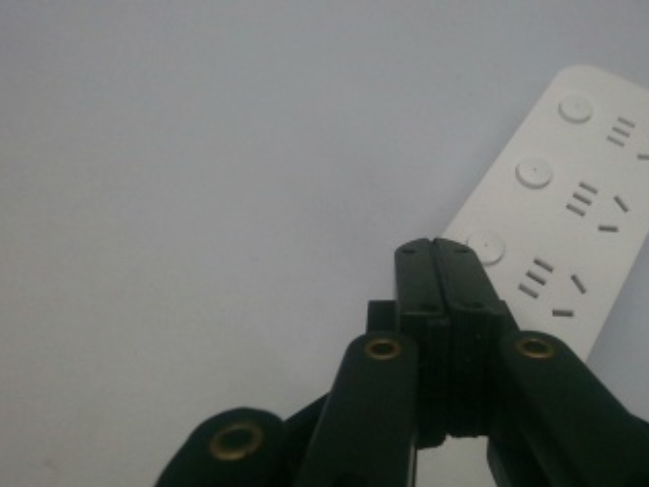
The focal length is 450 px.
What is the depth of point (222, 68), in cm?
25.9
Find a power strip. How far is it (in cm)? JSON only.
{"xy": [555, 216], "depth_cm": 17.8}
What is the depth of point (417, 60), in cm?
26.3
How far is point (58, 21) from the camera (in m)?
0.277
